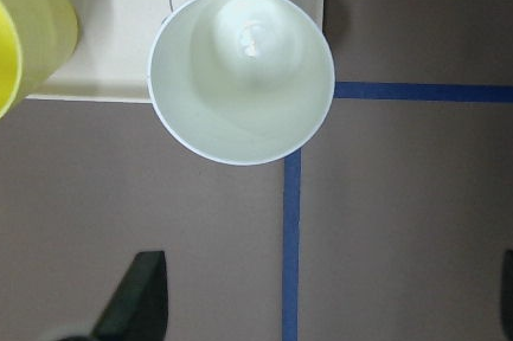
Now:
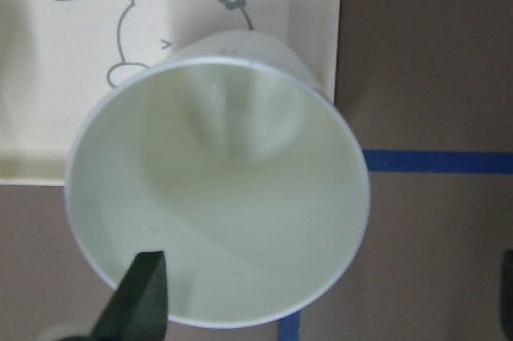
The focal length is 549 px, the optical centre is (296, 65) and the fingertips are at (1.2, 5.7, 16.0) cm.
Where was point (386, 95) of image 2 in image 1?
[360, 40]
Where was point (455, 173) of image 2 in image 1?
[413, 100]
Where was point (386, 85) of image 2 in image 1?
[360, 32]
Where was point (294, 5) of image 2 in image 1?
out of view
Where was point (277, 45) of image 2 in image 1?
out of view
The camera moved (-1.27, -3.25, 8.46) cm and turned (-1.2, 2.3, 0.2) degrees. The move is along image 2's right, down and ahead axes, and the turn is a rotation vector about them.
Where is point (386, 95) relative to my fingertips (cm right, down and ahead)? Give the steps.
Same point in image 1: (360, 40)
Lens distortion: small
Without the rotation = (360, 40) rotated by (1.2, -2.3, -0.2) degrees = (338, 28)
Shift in y = 28 - 95 = -67 px
Pixels from centre = 28 - 65 = -37 px
Depth = (focal length × move down - pixels from centre × move ahead) / shift = (549 × (-3.25) - (-37) × 8.46) / (-67) = (-1784.25 - (-313.02)) / (-67) = -1471.23 / (-67) = 22.0 cm
Right of the camera = (x - centre x) × depth / focal length = (386 - 296) × 22.0 / 549 = 3.6 cm
Down from the camera = (y - centre y) × depth / focal length = (95 - 65) × 22.0 / 549 = 1.2 cm
Offset = (right, down, depth) - fingertips = (3.6, 1.2, 22.0) - (1.2, 5.7, 16.0) = (2.4, -4.5, 6.0) cm
Between the fingers? no
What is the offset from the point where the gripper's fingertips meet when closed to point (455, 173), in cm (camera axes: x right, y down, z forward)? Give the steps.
Same point in image 1: (413, 100)
Lens distortion: small
Without the rotation = (413, 100) rotated by (1.2, -2.3, -0.2) degrees = (390, 88)
Shift in y = 88 - 173 = -85 px
Pixels from centre = 88 - 65 = 23 px
Depth = (focal length × move down - pixels from centre × move ahead) / shift = (549 × (-3.25) - 23 × 8.46) / (-85) = (-1784.25 - 194.58) / (-85) = -1978.83 / (-85) = 23.3 cm
Right of the camera = (x - centre x) × depth / focal length = (455 - 296) × 23.3 / 549 = 6.7 cm
Down from the camera = (y - centre y) × depth / focal length = (173 - 65) × 23.3 / 549 = 4.6 cm
Offset = (right, down, depth) - fingertips = (6.7, 4.6, 23.3) - (1.2, 5.7, 16.0) = (5.5, -1.1, 7.3) cm
Between the fingers? no
